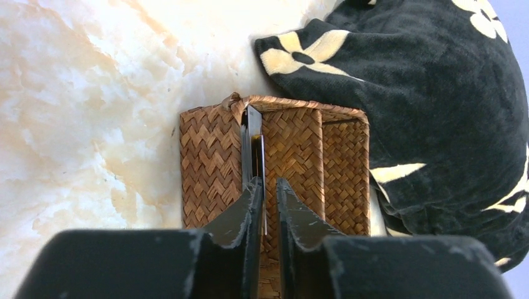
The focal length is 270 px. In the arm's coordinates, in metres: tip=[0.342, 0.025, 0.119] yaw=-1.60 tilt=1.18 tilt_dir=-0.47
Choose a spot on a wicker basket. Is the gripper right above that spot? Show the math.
Wicker basket: at (314, 132)
Going straight down, the gripper lands at: (217, 183)
Offset right in the picture ≈ 0.088 m
Offset up in the picture ≈ 0.046 m
Picture right, in the arm's axes = (cos(yaw), sin(yaw)) = (cos(-1.60), sin(-1.60)) = (-0.029, -1.000)
Picture up, in the arm's axes = (-sin(yaw), cos(yaw)) = (1.000, -0.029)
Move = offset right · picture right + offset up · picture up = 0.088 · (-0.029, -1.000) + 0.046 · (1.000, -0.029) = (0.043, -0.089) m
New position = tip + move = (0.342, 0.025) + (0.043, -0.089) = (0.385, -0.064) m
Length of the move = √(0.043² + (-0.089)²) = 0.099 m
Lined up (within 0.02 m)? 0.099 ≥ 0.02, so no
